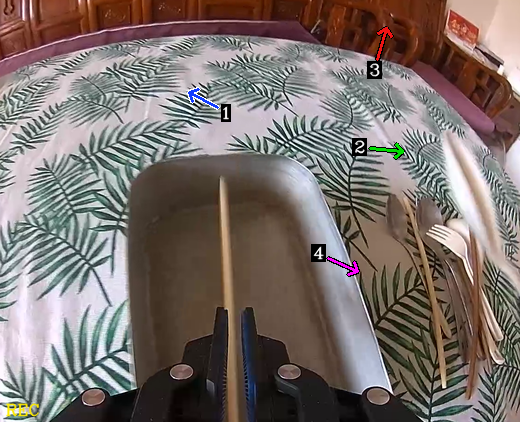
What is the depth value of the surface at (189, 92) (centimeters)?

~33.3 cm.

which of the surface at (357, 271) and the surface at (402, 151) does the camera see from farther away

The surface at (402, 151).

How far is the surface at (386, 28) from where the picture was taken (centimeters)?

~60.6 cm.

